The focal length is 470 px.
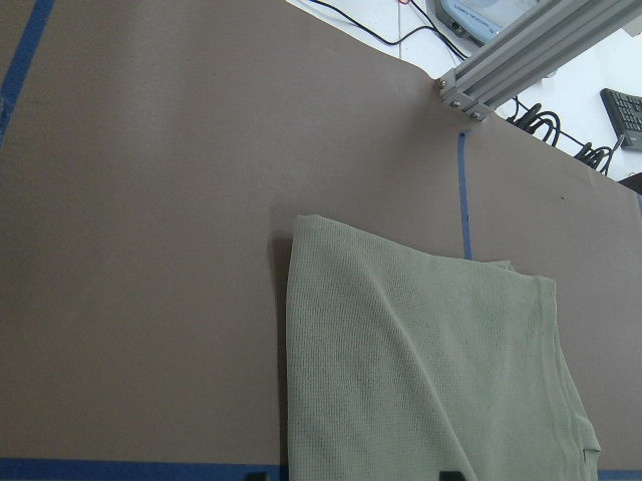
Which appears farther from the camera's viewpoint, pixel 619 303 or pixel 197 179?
pixel 619 303

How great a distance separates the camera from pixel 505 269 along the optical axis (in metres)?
0.490

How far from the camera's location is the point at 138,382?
0.272 metres

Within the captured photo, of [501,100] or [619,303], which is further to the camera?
[619,303]

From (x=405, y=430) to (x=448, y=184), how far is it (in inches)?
9.82

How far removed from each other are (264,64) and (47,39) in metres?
0.163

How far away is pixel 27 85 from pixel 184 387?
212mm

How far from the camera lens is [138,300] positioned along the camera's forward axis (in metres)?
0.286

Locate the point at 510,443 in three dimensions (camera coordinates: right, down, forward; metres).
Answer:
(0.167, 0.177, 0.412)

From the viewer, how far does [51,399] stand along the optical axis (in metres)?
0.247

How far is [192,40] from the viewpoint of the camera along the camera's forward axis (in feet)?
1.208

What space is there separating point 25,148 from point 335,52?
289 mm

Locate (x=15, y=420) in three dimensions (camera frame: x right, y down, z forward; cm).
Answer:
(-15.6, 9.0, 23.6)

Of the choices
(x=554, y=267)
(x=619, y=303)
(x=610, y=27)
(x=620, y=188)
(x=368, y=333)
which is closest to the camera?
(x=368, y=333)

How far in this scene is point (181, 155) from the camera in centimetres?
33.2

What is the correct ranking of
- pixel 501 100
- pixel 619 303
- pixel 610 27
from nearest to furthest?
pixel 610 27, pixel 501 100, pixel 619 303

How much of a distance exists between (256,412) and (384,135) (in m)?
0.282

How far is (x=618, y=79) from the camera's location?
1.150 m

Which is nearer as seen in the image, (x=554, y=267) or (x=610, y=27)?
(x=610, y=27)

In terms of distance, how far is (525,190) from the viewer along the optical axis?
1.829ft

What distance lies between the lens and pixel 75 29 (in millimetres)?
319

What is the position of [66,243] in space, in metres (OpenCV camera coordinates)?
(-0.150, 0.000, 0.275)

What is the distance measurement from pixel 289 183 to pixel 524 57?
0.873 feet
